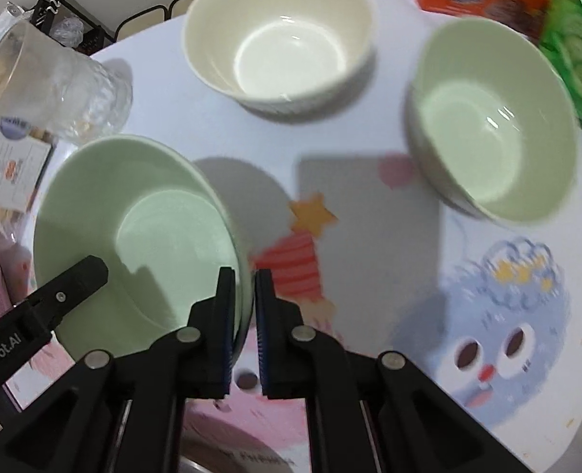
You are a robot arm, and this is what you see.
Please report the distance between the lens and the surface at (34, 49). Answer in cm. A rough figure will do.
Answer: 10 cm
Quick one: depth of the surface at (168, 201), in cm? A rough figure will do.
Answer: 15 cm
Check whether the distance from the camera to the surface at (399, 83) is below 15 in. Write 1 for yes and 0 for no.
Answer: 1
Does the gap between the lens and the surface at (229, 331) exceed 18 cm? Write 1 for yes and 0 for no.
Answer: 0
